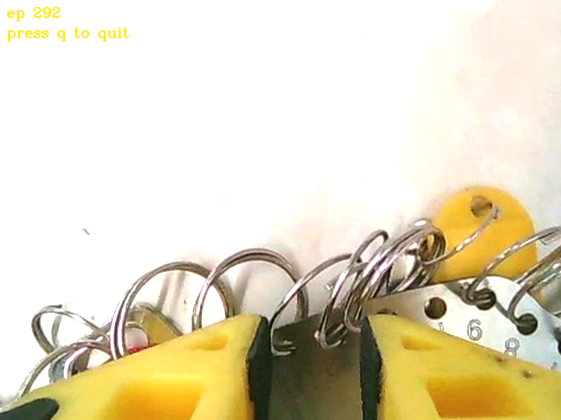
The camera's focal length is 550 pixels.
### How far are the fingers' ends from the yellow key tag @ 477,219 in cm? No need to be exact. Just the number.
4

